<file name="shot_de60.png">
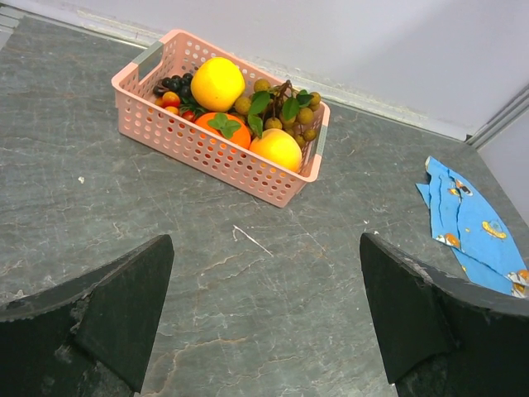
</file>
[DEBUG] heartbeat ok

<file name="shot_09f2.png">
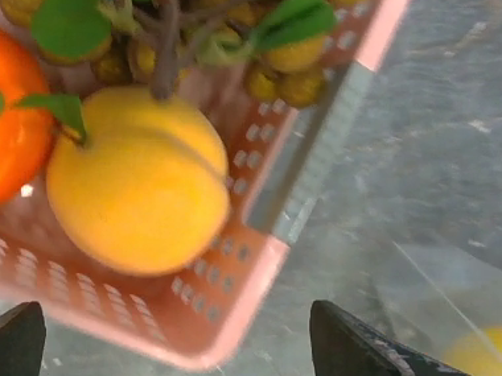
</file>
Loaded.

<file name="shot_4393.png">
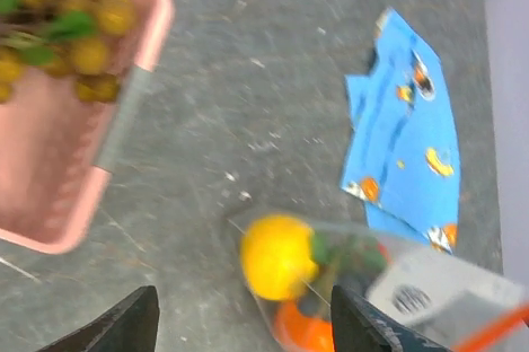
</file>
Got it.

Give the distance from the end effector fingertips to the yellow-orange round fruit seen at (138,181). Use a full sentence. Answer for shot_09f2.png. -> The yellow-orange round fruit seen at (138,181) sits 2.6 inches from the gripper's fingertips.
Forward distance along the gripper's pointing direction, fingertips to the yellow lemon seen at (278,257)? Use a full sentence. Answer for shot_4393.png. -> The approach depth from the fingertips to the yellow lemon seen at (278,257) is about 5.9 inches.
